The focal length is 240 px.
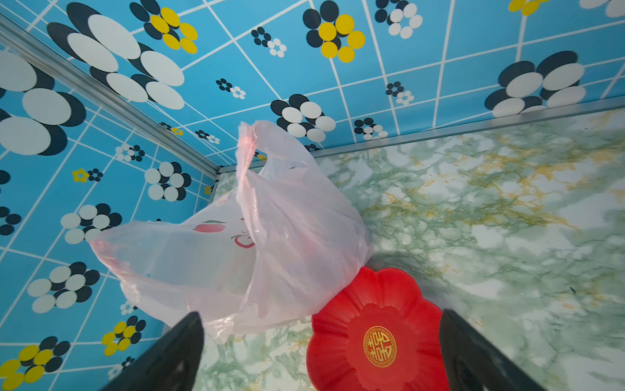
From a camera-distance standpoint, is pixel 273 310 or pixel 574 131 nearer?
pixel 273 310

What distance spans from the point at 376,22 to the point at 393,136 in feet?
0.945

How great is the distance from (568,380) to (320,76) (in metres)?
0.615

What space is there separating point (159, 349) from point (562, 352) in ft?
1.660

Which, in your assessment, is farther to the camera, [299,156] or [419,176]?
[419,176]

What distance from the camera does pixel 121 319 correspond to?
0.688 m

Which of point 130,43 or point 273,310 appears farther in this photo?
point 130,43

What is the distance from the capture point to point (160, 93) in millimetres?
643

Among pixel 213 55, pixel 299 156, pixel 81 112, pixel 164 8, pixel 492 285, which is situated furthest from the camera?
pixel 81 112

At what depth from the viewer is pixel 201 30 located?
46.9 centimetres

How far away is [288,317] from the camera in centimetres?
39.2

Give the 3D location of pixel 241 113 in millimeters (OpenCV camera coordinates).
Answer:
(-195, -214, 666)

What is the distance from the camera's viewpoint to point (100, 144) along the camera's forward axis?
2.164 feet

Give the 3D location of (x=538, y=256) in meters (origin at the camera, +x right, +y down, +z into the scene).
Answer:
(0.371, 0.094, 0.386)

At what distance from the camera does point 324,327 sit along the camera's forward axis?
0.476 m

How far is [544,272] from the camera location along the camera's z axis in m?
0.376

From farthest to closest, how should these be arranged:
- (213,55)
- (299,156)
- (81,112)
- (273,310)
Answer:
(81,112)
(213,55)
(273,310)
(299,156)

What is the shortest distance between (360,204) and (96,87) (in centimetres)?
74.1

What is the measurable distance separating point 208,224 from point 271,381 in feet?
1.113

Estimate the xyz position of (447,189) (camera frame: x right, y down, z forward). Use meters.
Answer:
(0.283, -0.013, 0.495)

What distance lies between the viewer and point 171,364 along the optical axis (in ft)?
0.250

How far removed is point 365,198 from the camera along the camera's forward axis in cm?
57.7

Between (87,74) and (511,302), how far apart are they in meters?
1.027
